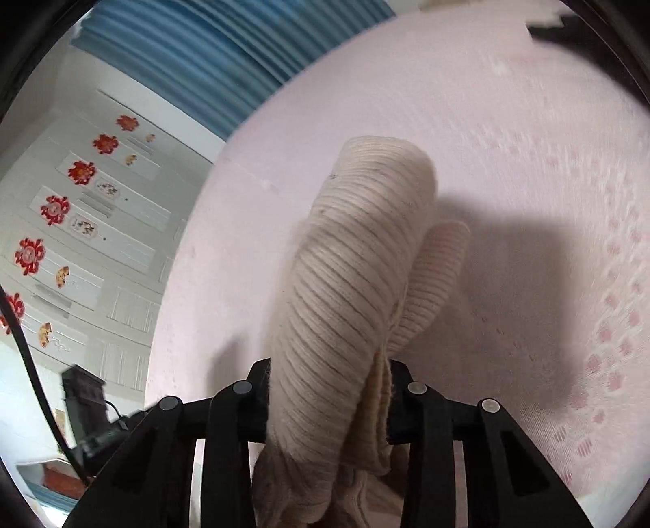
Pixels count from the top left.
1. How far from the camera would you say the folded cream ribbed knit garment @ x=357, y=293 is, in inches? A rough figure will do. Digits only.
3
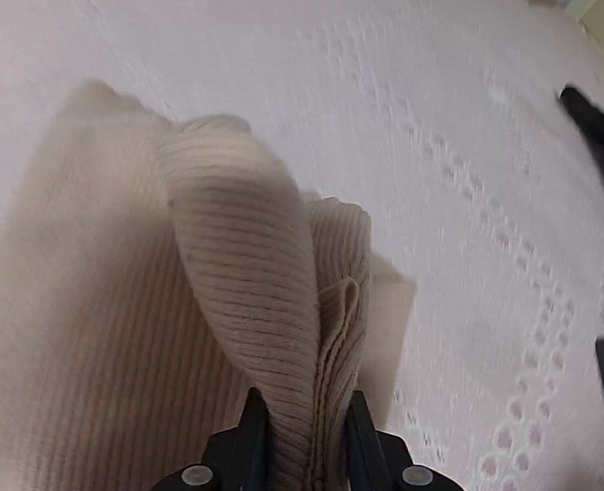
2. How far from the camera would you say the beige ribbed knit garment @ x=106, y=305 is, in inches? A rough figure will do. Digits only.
6
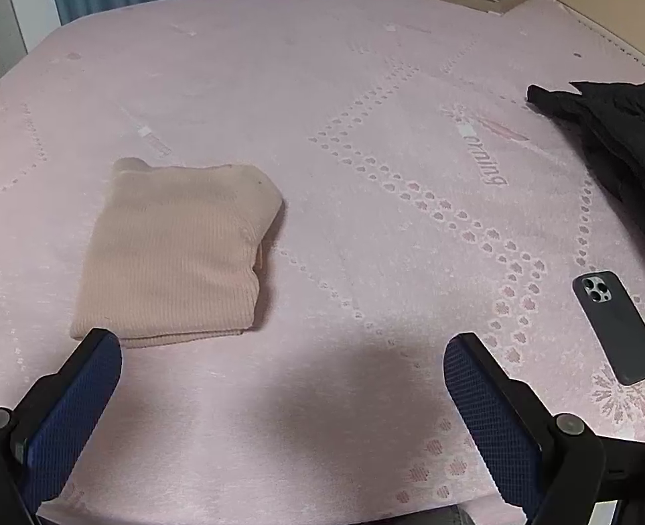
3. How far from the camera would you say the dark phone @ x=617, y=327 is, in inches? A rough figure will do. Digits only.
15
